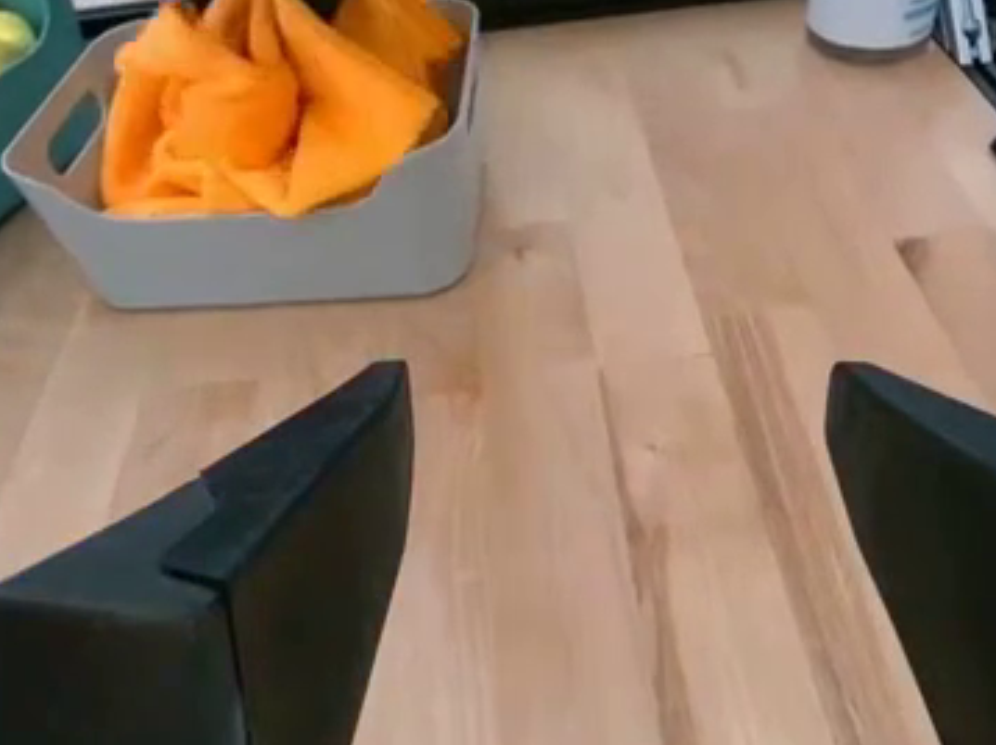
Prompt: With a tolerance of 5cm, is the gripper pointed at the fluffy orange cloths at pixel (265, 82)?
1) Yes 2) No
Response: 2

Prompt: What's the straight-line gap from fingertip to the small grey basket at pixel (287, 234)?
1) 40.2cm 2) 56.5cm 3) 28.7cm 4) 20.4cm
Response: 3

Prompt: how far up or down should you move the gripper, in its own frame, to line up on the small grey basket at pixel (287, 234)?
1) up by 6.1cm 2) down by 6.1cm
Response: 2

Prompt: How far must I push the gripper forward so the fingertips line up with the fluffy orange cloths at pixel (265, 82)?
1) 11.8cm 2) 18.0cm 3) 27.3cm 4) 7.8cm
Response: 3

